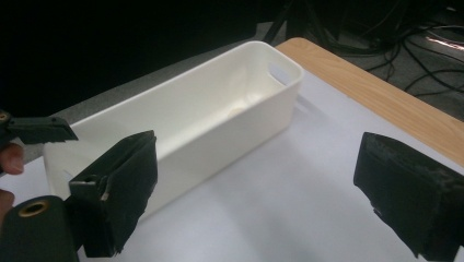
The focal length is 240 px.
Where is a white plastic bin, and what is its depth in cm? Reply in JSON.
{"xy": [213, 111], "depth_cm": 35.5}
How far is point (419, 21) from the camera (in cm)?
144.7
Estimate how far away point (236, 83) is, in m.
0.35
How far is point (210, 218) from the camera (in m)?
0.27
